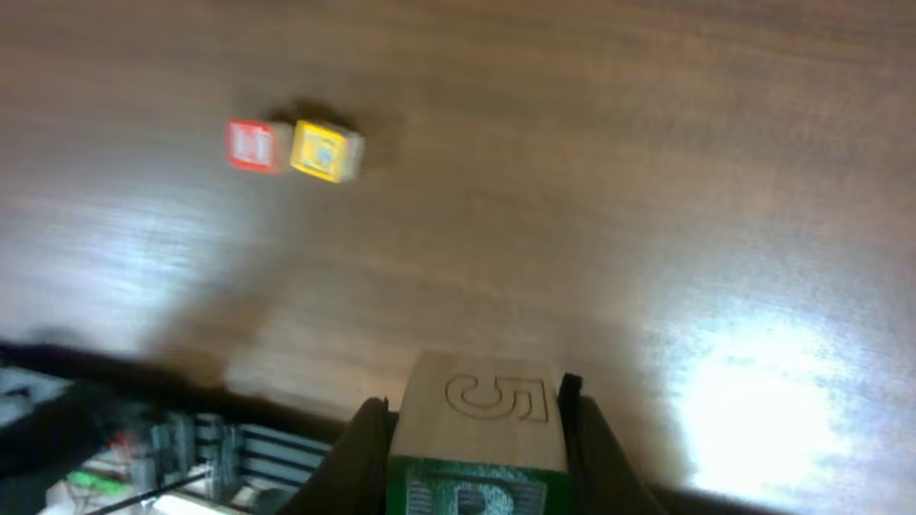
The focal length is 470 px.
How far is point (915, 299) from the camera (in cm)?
27.9
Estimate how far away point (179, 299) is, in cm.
37.8
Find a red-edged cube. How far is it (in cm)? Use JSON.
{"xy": [249, 135], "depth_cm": 29.5}
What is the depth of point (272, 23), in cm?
30.2
